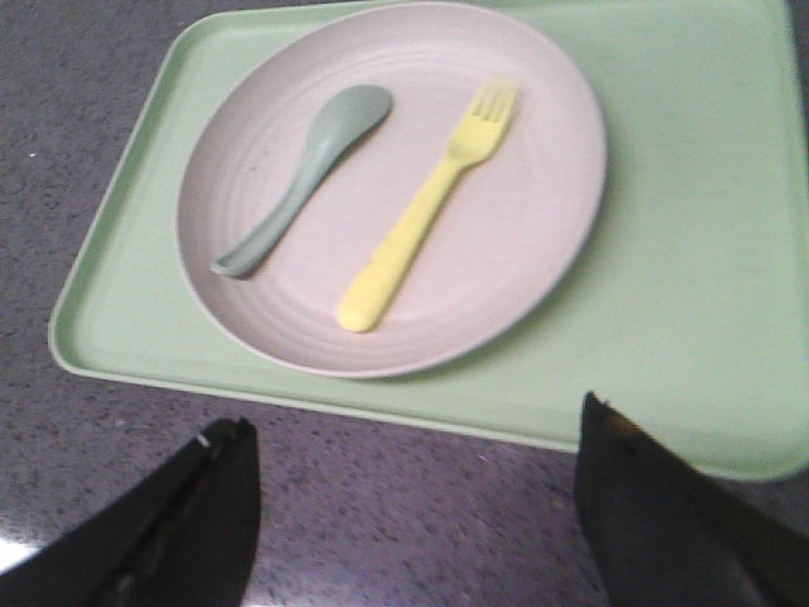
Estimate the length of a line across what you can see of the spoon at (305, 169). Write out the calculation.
Real size: about 14.5 cm
Opposite edges: (217, 273), (376, 86)
Size in the image = sqrt((376 - 217)^2 + (273 - 86)^2) = 245 px
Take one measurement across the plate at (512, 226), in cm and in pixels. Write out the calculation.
Real size: about 22.0 cm
Opposite edges: (199, 303), (584, 78)
Size in the image = sqrt((584 - 199)^2 + (303 - 78)^2) = 446 px
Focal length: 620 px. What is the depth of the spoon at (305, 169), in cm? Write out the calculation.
Depth = focal length * real size / size in the image = 620 * 14.5 / 245 = 36.7 cm
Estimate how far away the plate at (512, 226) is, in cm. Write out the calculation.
Depth = focal length * real size / size in the image = 620 * 22.0 / 446 = 30.6 cm
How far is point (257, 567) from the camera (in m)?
0.276
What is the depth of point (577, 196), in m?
0.293
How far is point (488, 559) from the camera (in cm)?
25.2
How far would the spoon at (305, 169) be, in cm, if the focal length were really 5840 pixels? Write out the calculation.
Depth = focal length * real size / size in the image = 5840 * 14.5 / 245 = 345.6 cm
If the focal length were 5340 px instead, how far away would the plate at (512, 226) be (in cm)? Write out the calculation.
Depth = focal length * real size / size in the image = 5340 * 22.0 / 446 = 263.4 cm
